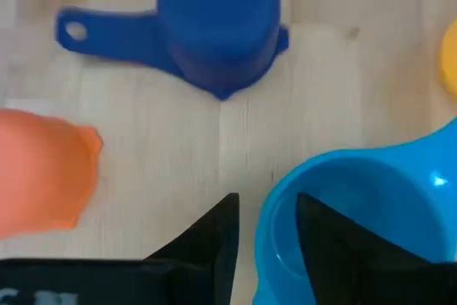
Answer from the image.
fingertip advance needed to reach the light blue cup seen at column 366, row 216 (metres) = 0.029
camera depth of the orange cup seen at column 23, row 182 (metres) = 0.133
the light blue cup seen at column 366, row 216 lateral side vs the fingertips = right
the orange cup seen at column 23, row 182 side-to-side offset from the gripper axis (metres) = left 0.117
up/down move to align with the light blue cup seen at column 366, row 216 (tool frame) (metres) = down 0.024
